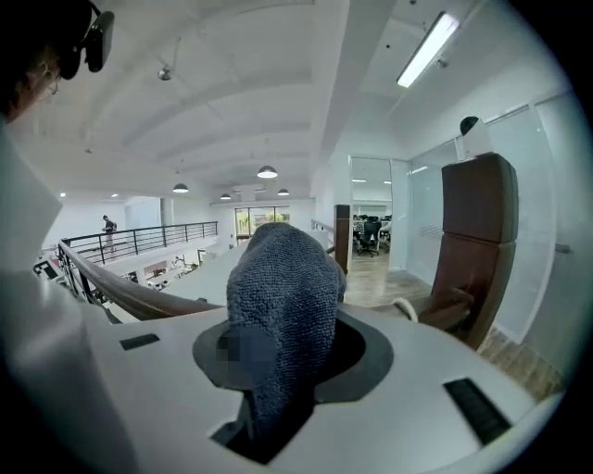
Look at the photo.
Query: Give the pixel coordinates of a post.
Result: (342, 236)
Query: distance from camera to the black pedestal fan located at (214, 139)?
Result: I can't find the black pedestal fan in this picture.
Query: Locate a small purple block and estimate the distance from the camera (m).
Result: I don't see any small purple block in this image.
